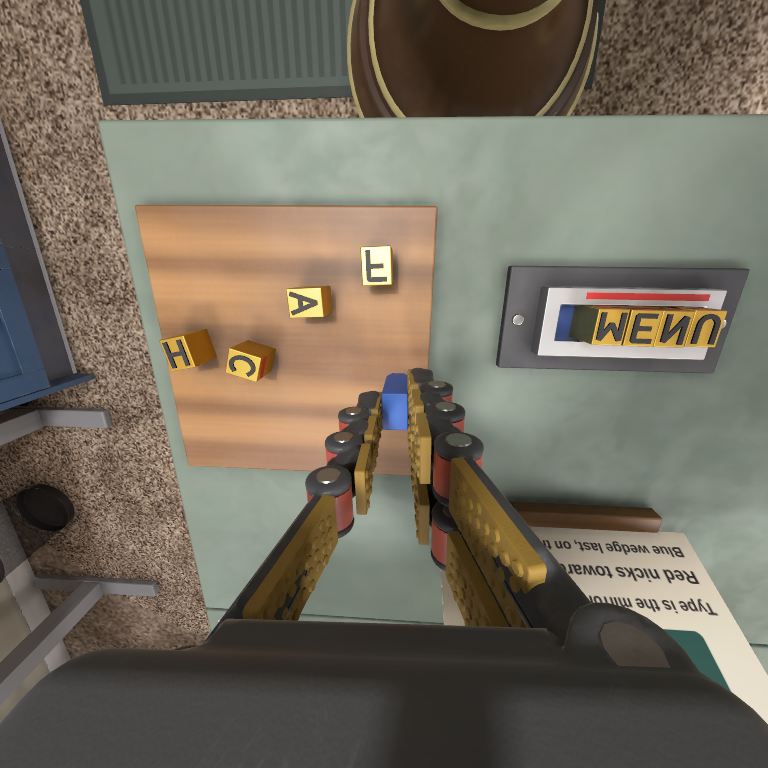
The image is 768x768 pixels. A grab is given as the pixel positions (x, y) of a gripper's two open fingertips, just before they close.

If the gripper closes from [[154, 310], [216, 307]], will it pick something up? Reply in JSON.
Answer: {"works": false, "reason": "misses"}

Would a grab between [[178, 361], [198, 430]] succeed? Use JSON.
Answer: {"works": false, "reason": "finger_hits_object"}

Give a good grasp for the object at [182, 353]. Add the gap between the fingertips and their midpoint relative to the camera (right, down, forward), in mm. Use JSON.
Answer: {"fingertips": [[162, 355], [230, 337]], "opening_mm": 55, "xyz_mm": [-136, -27, 239]}

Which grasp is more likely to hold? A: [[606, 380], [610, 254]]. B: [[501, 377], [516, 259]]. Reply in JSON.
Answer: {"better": "A", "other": "slips"}

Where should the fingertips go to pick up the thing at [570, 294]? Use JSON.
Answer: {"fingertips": [[596, 372], [639, 263]]}

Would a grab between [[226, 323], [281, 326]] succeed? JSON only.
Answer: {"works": false, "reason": "slips"}

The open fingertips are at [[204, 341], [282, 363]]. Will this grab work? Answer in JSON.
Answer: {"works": false, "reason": "blocked"}

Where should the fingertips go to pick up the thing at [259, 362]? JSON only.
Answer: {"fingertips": [[226, 347], [286, 367]]}

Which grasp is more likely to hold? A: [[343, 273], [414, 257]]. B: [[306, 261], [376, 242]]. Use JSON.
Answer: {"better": "A", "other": "finger_hits_object"}

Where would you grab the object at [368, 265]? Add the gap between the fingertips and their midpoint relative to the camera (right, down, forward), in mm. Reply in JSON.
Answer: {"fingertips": [[347, 267], [409, 265]], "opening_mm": 40, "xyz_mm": [-3, -76, 214]}

